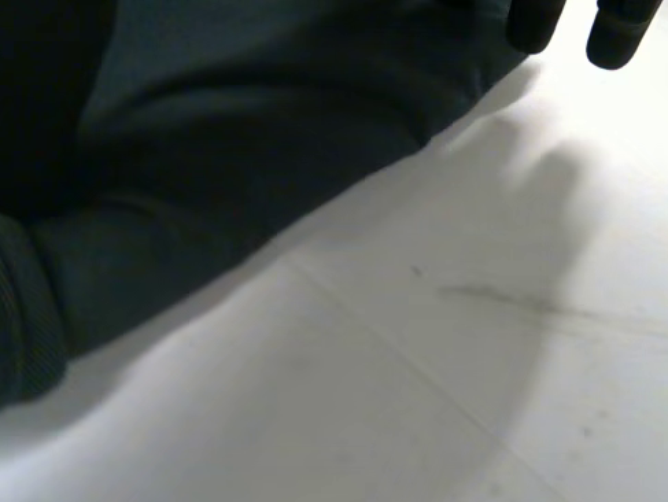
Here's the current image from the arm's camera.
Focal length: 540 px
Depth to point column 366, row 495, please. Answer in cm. I'd estimate 9cm.
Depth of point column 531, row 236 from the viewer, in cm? I'd say 15cm.
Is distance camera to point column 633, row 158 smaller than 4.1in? Nope
